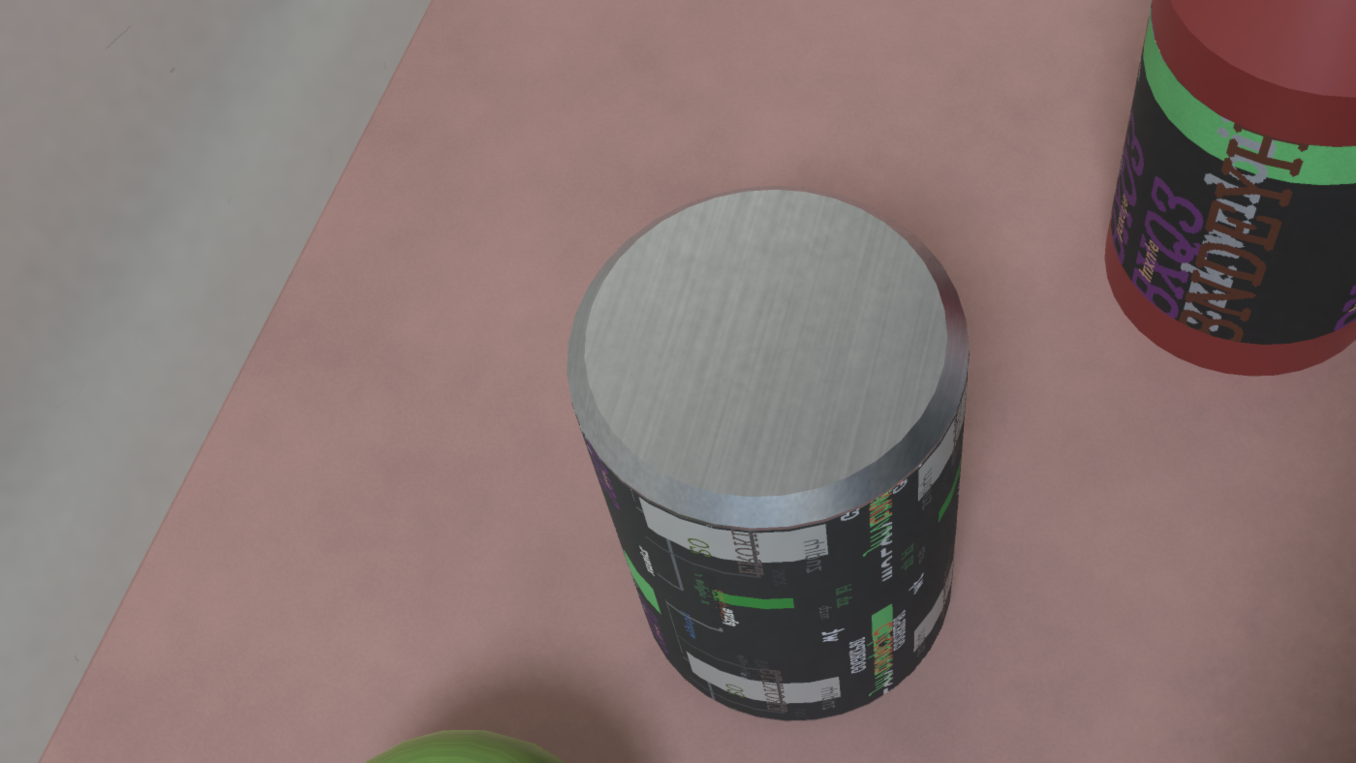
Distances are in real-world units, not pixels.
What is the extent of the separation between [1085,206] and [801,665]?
16.7cm

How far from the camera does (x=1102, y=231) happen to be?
1.390 ft

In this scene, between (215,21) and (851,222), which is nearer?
(851,222)

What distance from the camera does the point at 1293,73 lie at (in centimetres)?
30.8

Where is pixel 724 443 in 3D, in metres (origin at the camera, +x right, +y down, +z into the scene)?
(0.008, 0.011, 0.278)

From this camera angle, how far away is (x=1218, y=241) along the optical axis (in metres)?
0.357

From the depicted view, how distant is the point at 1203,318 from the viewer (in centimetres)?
38.2

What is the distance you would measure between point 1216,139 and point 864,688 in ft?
0.458

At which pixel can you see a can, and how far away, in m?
(779, 442), 0.277 m

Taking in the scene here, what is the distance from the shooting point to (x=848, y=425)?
27.7cm

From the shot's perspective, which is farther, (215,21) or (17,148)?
(215,21)

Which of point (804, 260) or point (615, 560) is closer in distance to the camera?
point (804, 260)

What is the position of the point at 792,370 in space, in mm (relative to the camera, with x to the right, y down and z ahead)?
(21, -2, 285)

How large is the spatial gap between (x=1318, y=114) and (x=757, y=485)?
0.138 meters

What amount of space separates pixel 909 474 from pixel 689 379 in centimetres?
4.3

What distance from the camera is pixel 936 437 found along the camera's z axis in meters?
0.278

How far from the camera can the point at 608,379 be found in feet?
0.945

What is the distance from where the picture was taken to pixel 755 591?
11.72 inches
